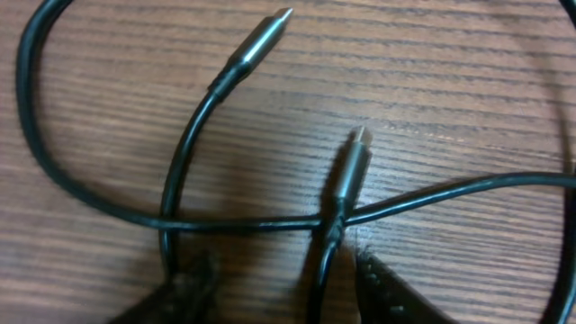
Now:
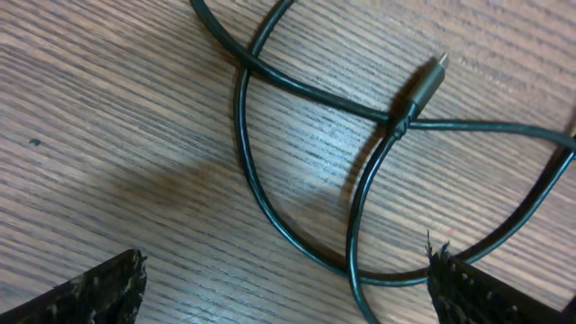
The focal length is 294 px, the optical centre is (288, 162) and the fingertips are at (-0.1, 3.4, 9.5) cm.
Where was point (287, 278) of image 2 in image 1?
out of view
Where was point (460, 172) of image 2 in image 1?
[441, 257]
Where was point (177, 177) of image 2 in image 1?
out of view
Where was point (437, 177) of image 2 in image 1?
[415, 273]
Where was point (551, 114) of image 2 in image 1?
[522, 152]
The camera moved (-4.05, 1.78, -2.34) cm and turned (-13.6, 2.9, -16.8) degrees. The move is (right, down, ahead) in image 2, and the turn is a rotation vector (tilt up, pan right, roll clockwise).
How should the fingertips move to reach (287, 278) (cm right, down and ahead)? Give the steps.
In image 1: out of view, so can't triangulate
Depth by eye ≈ 13.3 cm
Right of the camera = (x − centre x) × depth / focal length = (287 − 288) × 13.3 / 294 = 0.0 cm
Down from the camera = (y − centre y) × depth / focal length = (278 − 162) × 13.3 / 294 = 5.2 cm
Offset = (right, down, depth) − fingertips = (0.0, 5.2, 13.3) − (-0.1, 3.4, 9.5) = (0.1, 1.8, 3.8) cm
Would the fingertips close on that exact spot? no
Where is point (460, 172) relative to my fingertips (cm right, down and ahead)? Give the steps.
In image 1: (441, 257)
Lens distortion: small
Without the rotation = (441, 257) rotated by (13.6, -2.9, 16.8) degrees = (393, 218)
Parallax in x = 393 − 460 = -67 px
Pixels from centre = 393 − 288 = 105 px
Depth = (focal length × move right − pixels from centre × move ahead) / parallax = (294 × (-4.05) − 105 × (-2.34)) / (-67) = (-1190.7 − (-245.7)) / (-67) = -945 / (-67) = 14.1 cm
Right of the camera = (x − centre x) × depth / focal length = (460 − 288) × 14.1 / 294 = 8.2 cm
Down from the camera = (y − centre y) × depth / focal length = (172 − 162) × 14.1 / 294 = 0.5 cm
Offset = (right, down, depth) − fingertips = (8.2, 0.5, 14.1) − (-0.1, 3.4, 9.5) = (8.3, -2.9, 4.6) cm
Would the fingertips close on that exact spot? no
